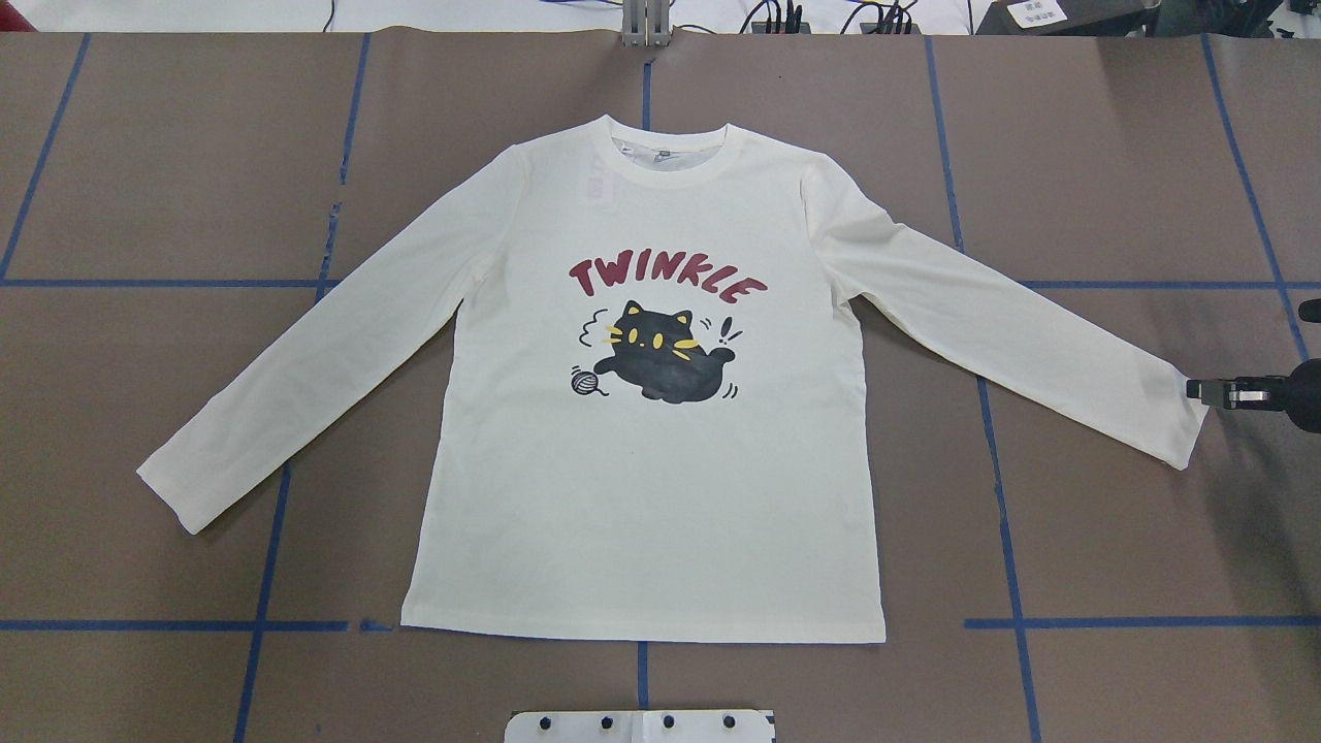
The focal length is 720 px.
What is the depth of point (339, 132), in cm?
97.5
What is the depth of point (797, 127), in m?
0.983
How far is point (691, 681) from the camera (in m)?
0.738
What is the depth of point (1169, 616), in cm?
76.5
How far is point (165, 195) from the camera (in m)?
0.935
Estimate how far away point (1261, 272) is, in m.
0.913
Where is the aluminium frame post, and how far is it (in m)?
(645, 23), 0.990 m
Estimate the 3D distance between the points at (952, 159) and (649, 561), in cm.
66.6
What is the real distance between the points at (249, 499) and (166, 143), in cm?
52.4
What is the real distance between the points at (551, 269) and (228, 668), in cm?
55.1
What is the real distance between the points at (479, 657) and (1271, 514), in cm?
87.9
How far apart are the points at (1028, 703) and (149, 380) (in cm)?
103.7
